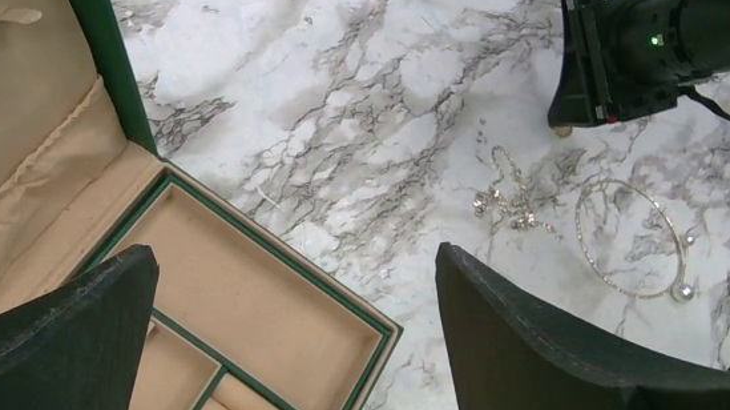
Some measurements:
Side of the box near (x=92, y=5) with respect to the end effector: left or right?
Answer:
left
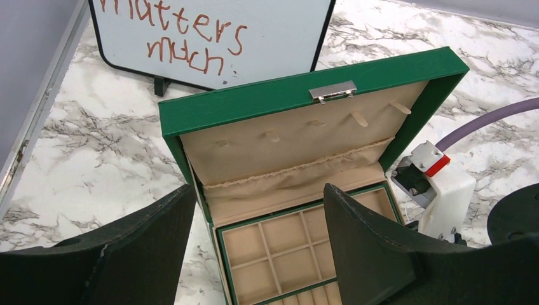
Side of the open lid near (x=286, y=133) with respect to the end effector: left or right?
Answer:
right
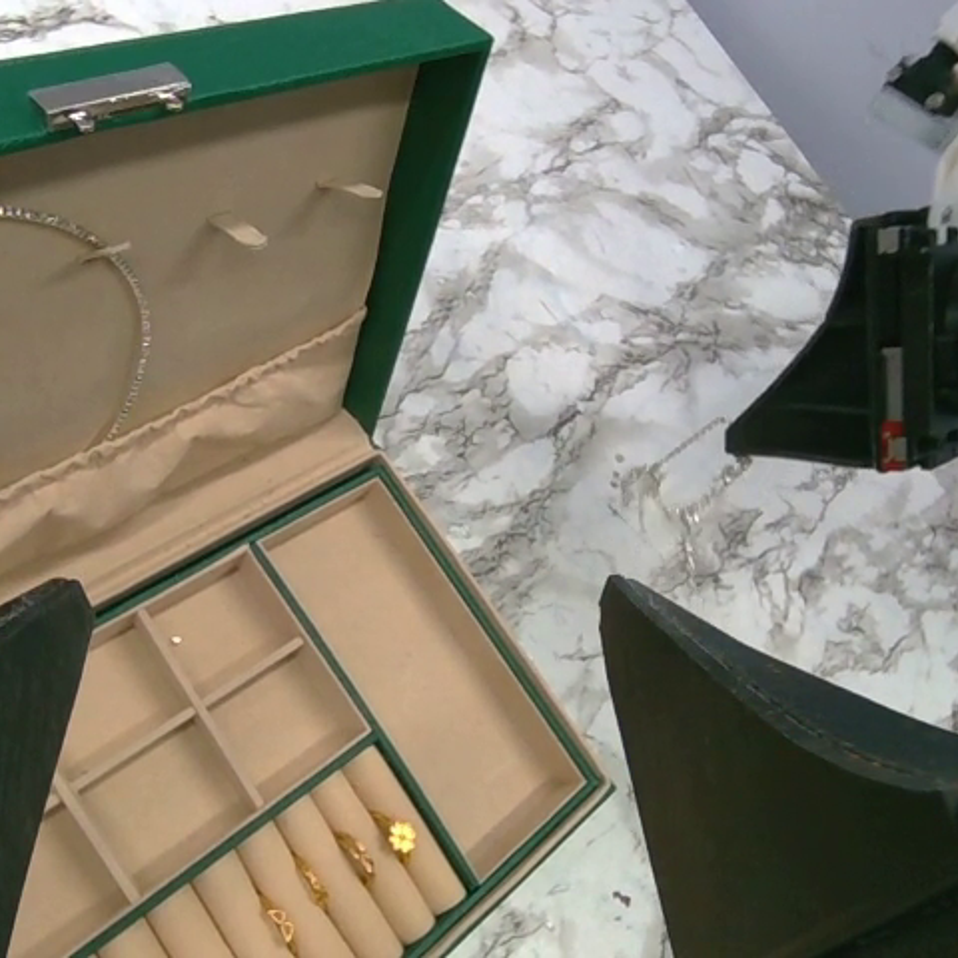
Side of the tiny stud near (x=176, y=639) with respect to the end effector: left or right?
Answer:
left
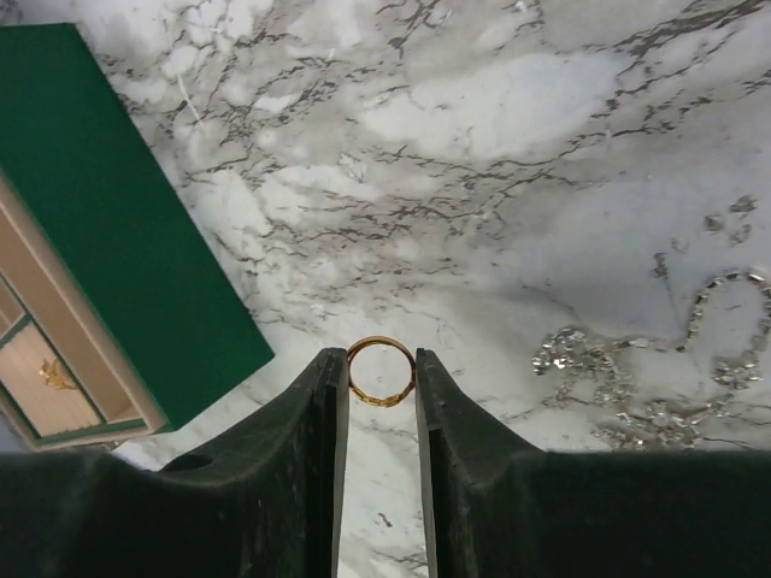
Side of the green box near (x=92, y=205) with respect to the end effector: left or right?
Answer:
left
